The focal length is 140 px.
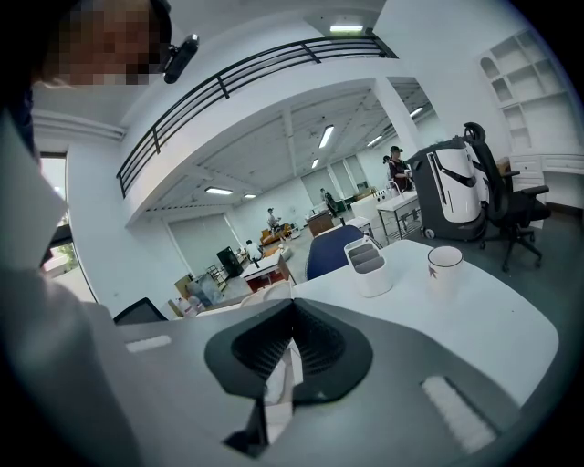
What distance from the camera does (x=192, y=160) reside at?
162.0cm

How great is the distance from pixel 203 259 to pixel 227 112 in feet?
12.61

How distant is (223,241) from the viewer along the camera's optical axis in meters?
4.86

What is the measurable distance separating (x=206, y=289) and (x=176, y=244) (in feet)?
4.70

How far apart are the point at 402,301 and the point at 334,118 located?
11.893 feet

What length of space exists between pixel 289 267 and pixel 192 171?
281.7 cm

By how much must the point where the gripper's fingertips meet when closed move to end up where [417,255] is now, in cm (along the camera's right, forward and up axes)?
(41.2, 25.7, -2.7)

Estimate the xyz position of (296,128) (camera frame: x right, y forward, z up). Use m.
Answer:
(0.027, 2.467, 2.152)

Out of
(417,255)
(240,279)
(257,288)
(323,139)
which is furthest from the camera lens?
(240,279)

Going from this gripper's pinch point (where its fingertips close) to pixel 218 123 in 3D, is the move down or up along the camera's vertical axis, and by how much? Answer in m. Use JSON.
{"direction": "up", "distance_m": 1.451}

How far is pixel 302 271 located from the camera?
2.77 m

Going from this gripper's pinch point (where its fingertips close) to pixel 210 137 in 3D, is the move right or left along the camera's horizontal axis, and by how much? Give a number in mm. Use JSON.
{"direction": "left", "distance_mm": 1089}

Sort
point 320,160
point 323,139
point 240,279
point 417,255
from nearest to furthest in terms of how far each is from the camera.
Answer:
point 417,255 → point 323,139 → point 240,279 → point 320,160

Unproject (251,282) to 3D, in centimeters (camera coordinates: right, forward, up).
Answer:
(-64.0, 191.9, -74.8)

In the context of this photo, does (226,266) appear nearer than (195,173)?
No

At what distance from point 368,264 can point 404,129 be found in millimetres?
2236

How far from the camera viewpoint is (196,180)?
2.55 meters

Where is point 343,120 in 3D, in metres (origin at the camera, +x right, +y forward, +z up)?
(1.213, 2.781, 2.765)

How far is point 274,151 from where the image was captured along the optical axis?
3.17m

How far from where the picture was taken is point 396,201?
173.4 centimetres

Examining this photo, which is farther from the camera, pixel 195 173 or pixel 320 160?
pixel 320 160

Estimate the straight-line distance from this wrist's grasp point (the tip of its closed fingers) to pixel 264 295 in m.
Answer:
0.37

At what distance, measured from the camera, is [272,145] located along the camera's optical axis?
282.3 centimetres

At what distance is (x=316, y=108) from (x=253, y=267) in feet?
9.70

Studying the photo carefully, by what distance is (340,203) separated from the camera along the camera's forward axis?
5.11 meters

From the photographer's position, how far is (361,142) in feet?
14.46
